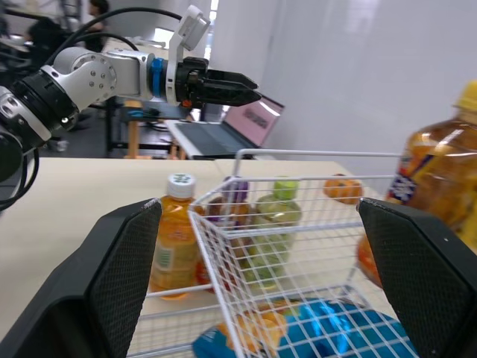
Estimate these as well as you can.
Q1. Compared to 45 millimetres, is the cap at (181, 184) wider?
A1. no

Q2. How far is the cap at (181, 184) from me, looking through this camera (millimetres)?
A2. 303 millimetres

